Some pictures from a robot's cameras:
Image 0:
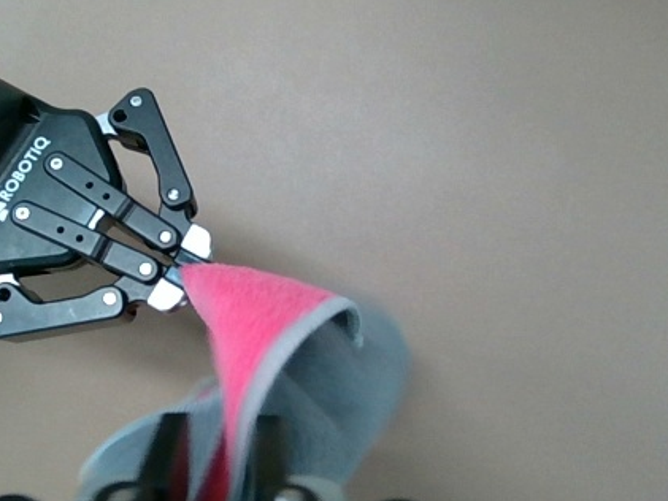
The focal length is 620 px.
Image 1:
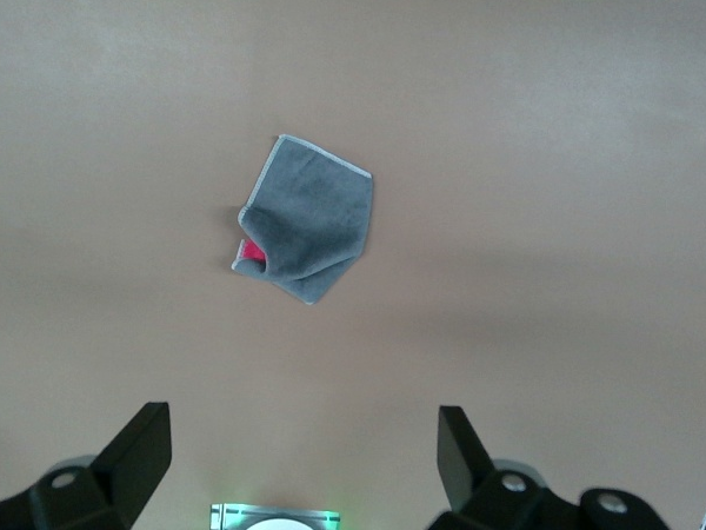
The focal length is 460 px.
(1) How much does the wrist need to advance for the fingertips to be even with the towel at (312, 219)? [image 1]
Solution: Approximately 0.417 meters
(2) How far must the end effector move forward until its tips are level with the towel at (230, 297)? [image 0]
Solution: Approximately 0.025 meters
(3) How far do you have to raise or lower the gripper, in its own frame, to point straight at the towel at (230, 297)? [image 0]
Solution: Up by 0.037 meters
